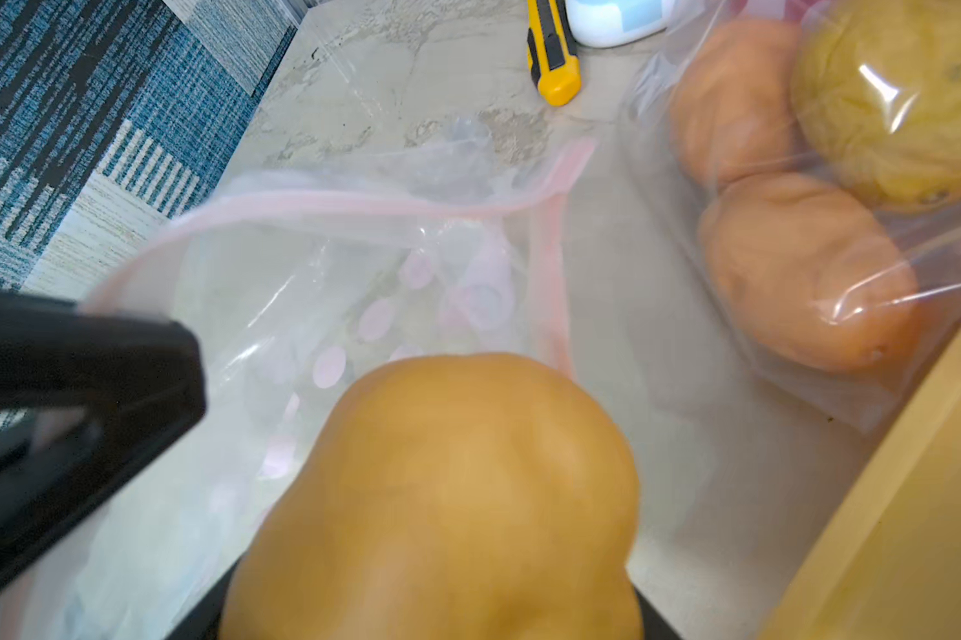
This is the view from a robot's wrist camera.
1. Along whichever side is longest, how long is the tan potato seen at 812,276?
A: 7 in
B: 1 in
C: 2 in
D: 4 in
D
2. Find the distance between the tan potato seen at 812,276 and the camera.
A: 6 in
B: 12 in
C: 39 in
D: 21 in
A
